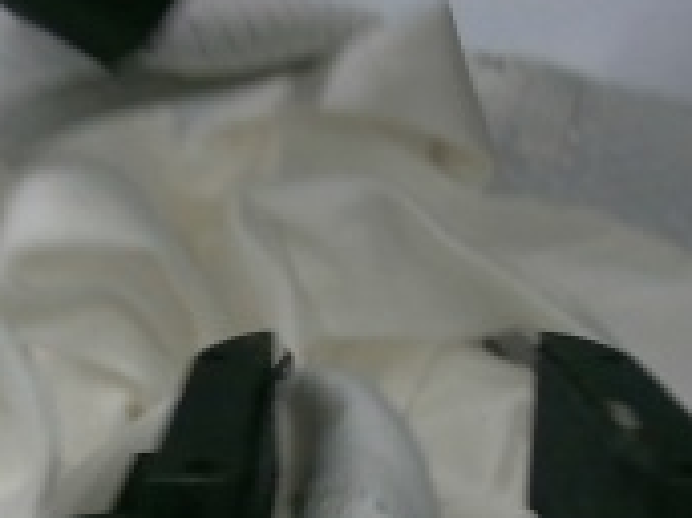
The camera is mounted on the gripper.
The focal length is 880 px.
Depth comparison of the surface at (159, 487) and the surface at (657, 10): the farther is the surface at (657, 10).
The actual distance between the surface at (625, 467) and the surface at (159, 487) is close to 4.1 cm.
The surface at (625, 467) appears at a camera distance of 7.8 cm.
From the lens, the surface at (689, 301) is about 23.3 cm away.
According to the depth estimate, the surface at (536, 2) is 33.9 cm from the camera.
